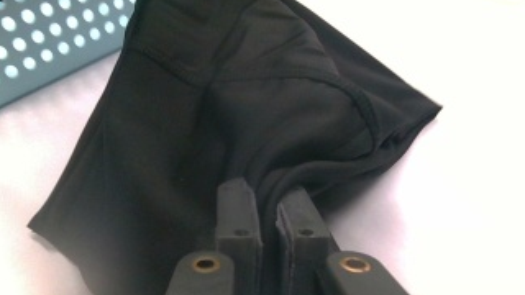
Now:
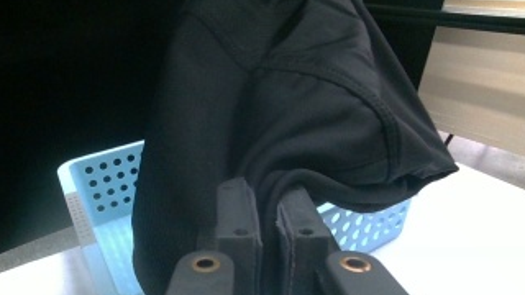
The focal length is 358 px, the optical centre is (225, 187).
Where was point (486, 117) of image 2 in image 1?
out of view
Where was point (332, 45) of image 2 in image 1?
moved
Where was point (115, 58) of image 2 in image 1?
out of view
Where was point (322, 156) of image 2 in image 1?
moved
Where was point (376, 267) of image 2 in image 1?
on the gripper
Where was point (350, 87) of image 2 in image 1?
moved
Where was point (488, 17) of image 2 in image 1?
out of view
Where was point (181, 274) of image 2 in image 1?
on the gripper
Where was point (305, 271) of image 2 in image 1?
on the gripper
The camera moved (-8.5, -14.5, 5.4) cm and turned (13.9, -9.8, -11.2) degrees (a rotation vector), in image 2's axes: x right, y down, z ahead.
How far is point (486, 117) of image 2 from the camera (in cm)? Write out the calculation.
Same point in image 1: out of view, so can't triangulate
Estimated depth ≈ 132.0 cm
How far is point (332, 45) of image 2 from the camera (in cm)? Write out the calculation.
Same point in image 1: it moved, so can't triangulate
Estimated depth ≈ 15.1 cm
